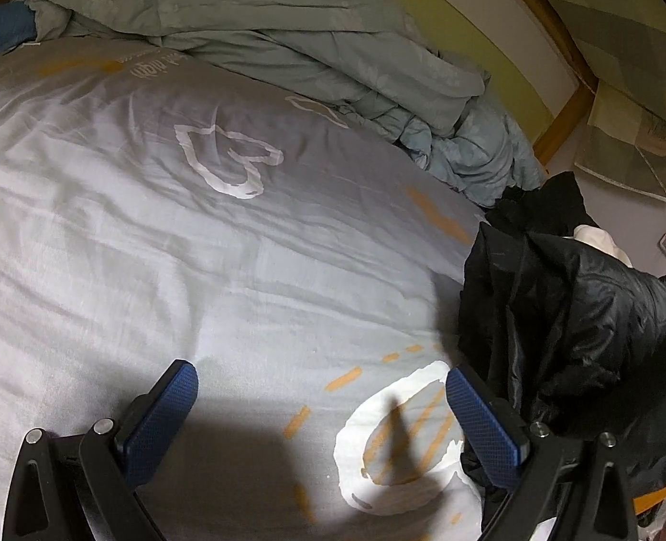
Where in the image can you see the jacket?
[575, 324]

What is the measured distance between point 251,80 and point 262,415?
0.595 m

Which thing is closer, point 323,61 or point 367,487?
point 367,487

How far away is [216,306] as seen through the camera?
129 millimetres

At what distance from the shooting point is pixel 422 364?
18.1 centimetres

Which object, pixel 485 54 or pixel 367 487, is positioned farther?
pixel 485 54

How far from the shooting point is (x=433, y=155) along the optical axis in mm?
700

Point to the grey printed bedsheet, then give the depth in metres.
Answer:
(179,257), 0.131 metres

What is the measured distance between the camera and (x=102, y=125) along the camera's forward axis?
0.163m

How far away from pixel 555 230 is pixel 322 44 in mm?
724

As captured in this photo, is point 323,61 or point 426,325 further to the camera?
point 323,61

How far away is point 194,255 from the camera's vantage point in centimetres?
13.8

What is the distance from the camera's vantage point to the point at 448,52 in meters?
0.645

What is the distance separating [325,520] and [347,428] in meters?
0.046

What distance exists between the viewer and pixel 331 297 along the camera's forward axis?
17.8 centimetres

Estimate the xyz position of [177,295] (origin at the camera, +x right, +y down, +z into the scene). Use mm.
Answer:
(-70, 11, 119)

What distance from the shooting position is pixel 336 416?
0.125 meters

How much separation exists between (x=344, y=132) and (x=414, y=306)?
0.394 meters

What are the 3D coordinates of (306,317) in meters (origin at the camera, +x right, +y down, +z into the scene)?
(-0.014, 0.025, 0.156)
